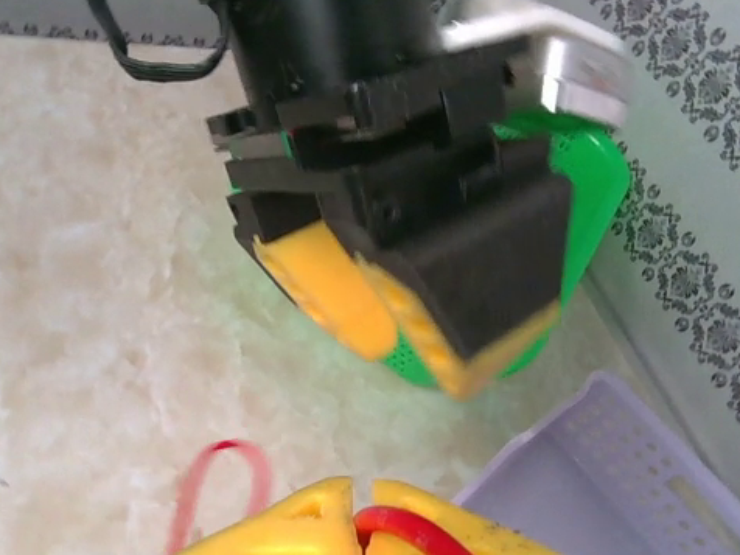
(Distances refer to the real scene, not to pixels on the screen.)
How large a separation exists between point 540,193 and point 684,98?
500mm

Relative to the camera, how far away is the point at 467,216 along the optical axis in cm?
14.7

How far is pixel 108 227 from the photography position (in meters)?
0.488

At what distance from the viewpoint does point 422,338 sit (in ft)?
0.525

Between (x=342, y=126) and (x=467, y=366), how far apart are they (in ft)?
0.215

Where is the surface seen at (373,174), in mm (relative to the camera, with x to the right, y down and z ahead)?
(1, -22, 133)

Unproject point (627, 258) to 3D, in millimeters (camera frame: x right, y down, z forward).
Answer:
(266, -19, 635)

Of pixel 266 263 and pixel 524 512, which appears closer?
pixel 266 263

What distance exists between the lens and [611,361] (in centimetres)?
58.8

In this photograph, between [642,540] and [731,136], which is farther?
[731,136]

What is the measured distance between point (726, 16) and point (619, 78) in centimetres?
41.5

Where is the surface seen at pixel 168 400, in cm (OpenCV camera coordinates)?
(-14.0, 8.5, 42.2)

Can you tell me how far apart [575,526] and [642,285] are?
26.7cm

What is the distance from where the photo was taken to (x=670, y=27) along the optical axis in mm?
570

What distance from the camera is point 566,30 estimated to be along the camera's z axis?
0.193 metres

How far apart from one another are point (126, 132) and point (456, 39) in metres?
0.454

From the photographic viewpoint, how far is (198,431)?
0.416 meters

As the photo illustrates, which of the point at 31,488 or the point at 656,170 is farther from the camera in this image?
the point at 656,170

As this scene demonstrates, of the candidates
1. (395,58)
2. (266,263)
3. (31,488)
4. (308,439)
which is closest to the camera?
(395,58)

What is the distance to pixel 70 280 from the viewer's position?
1.479 feet

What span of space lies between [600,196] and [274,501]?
15.85 inches

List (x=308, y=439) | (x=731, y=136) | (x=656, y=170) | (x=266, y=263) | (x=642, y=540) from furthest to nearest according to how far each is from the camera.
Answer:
(x=656, y=170), (x=731, y=136), (x=642, y=540), (x=308, y=439), (x=266, y=263)

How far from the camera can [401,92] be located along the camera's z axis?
0.127m
